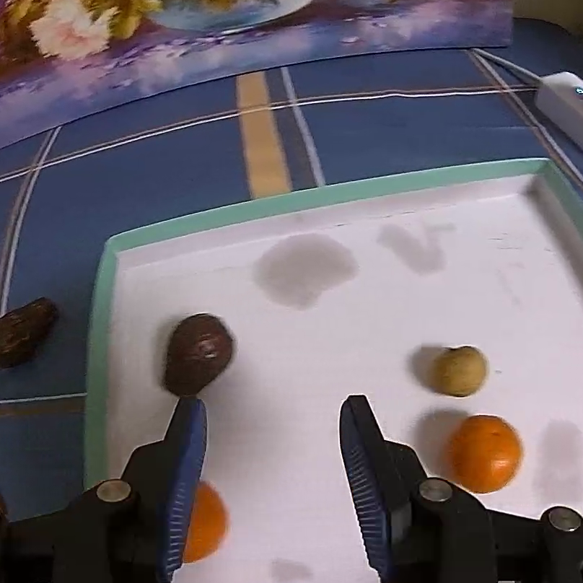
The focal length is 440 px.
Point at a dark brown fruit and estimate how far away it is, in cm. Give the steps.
Pixel: (200, 347)
Edges: (167, 352), (231, 359)
Size in the image = √((231 - 167)² + (359 - 352)²) = 64 px
Physical size ≈ 3.2 cm
Distance from the camera = focal length · physical size / size in the image = 440 · 3.2 / 64 = 22.0 cm
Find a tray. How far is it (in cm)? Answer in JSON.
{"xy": [337, 288], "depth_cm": 24.7}
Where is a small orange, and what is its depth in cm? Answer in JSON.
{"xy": [485, 452], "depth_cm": 16.2}
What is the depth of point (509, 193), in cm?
26.3
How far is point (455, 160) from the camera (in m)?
0.289
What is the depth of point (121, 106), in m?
0.398
